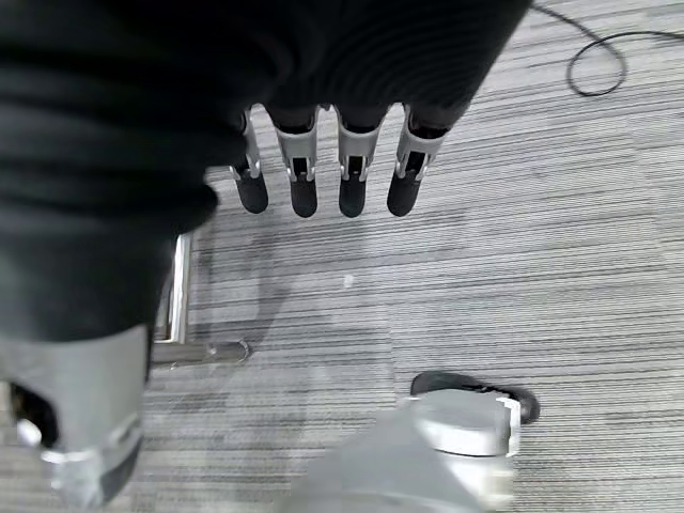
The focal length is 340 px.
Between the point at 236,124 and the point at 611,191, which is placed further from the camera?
the point at 611,191

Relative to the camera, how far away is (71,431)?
0.067 m

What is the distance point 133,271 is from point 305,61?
5.4cm

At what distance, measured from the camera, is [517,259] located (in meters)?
0.578

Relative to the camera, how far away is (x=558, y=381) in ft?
1.748

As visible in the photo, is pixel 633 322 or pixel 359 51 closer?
pixel 359 51

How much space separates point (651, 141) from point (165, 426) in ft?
3.296

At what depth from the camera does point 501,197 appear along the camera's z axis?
0.603 meters

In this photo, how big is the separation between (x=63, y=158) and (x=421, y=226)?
23.93 inches

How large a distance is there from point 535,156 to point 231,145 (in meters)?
0.692

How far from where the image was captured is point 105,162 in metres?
0.054

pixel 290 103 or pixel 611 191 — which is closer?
pixel 290 103

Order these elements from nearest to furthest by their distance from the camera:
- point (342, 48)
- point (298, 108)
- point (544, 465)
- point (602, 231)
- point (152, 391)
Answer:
point (342, 48) → point (298, 108) → point (544, 465) → point (602, 231) → point (152, 391)

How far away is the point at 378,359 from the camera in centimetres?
58.2

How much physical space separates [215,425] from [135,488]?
190 millimetres

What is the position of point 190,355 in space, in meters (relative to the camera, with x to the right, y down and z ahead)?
(-0.201, 0.123, 0.503)

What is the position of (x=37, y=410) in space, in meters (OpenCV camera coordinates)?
(-0.054, 0.026, 0.063)

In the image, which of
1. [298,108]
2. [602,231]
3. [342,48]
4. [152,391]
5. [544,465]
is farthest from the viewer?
[152,391]

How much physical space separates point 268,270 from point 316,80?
22.94 inches

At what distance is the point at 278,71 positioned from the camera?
2.54 inches

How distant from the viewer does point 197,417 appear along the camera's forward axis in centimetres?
62.2

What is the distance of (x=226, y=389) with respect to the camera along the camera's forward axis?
62.1 centimetres

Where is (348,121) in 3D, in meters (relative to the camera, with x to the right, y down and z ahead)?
(0.009, -0.058, 0.129)
